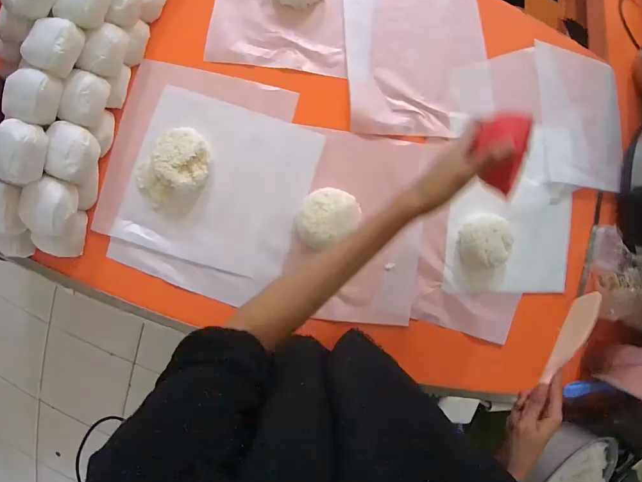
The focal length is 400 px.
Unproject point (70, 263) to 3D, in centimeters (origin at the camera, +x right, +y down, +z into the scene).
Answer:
(-37.1, 4.6, 50.4)

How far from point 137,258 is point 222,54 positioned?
321mm

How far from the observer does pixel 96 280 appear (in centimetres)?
52.5

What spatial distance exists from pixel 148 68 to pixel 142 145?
118mm

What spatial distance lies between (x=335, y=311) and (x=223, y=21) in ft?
1.51

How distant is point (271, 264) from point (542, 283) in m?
0.45

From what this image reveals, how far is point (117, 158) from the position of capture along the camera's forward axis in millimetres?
510

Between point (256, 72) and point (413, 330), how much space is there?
45.1cm

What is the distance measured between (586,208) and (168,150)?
707mm

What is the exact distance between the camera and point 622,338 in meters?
0.56

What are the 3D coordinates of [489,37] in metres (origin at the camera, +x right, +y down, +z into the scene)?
(0.299, -0.338, 0.569)

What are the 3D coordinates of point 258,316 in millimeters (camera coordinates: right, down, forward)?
(-58, 73, 368)

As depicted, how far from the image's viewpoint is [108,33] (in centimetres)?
39.6

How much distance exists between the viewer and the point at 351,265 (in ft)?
1.27

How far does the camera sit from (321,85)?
540 mm

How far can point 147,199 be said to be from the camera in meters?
0.52

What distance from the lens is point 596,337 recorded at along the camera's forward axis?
0.59 metres

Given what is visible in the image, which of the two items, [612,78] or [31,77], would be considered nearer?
[31,77]

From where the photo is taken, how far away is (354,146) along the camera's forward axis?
0.56 m

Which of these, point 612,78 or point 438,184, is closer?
point 438,184
